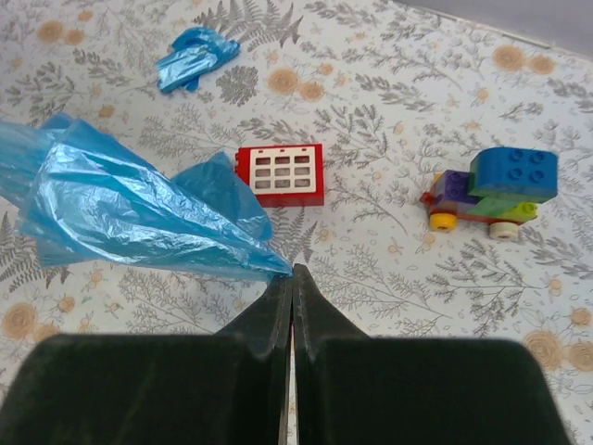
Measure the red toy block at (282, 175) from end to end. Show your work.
Physical span ≈ 9.1 cm
Opposite edges: (241, 178), (323, 174)
Span in pixels = sqrt((323 - 241)^2 + (178 - 174)^2) = 82 px
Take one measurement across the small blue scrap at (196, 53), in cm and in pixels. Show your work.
Physical span ≈ 10.3 cm
Opposite edges: (158, 86), (219, 35)
Span in pixels = sqrt((219 - 158)^2 + (86 - 35)^2) = 80 px
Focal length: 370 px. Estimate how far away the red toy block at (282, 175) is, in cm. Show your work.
Depth = focal length * physical span / span in pixels = 370 * 9.1 / 82 = 41.1 cm
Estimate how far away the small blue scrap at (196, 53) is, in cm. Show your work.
Depth = focal length * physical span / span in pixels = 370 * 10.3 / 80 = 47.6 cm
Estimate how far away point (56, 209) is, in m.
0.12
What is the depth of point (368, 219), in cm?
41.7
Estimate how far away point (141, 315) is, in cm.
40.5
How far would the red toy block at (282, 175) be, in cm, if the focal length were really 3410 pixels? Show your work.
Depth = focal length * physical span / span in pixels = 3410 * 9.1 / 82 = 378.4 cm
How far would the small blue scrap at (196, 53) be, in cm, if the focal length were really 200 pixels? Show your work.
Depth = focal length * physical span / span in pixels = 200 * 10.3 / 80 = 25.8 cm
